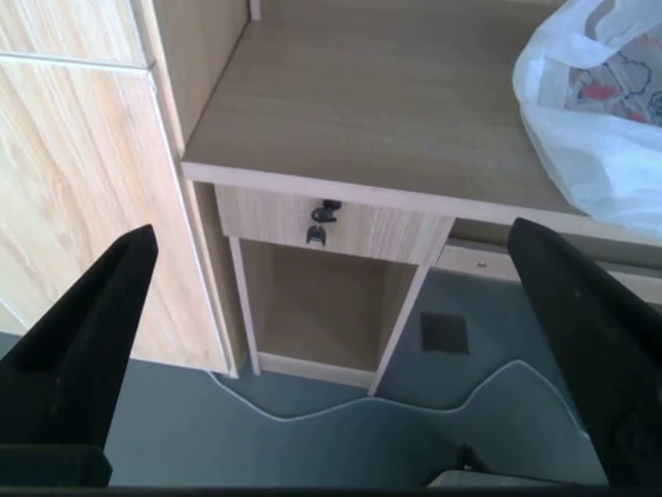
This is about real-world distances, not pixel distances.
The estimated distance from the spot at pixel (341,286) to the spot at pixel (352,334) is 129 mm.
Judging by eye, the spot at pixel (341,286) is 1089 mm from the camera.
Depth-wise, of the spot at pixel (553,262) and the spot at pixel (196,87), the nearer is the spot at pixel (553,262).
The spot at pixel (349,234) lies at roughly 570 mm from the camera.
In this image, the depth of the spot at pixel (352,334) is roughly 1016 mm.
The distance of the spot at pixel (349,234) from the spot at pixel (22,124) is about 405 mm.
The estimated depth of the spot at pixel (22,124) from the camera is 474 mm.
